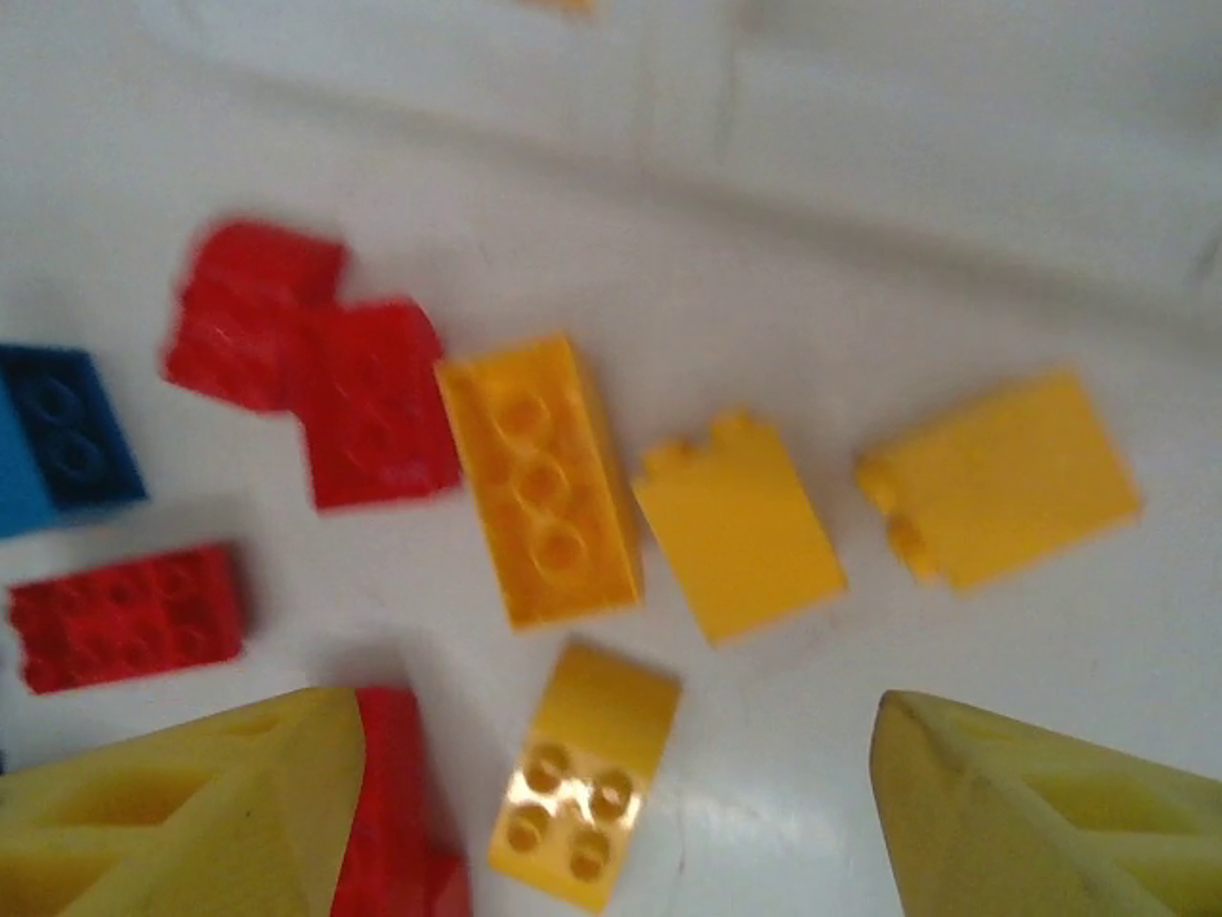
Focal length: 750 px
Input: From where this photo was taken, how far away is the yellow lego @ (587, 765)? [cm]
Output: about 17.5 centimeters
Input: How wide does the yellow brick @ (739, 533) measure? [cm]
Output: about 3.0 centimeters
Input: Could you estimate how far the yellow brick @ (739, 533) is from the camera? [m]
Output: about 0.153 meters
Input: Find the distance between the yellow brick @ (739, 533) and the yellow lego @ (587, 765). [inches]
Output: about 2.7 inches
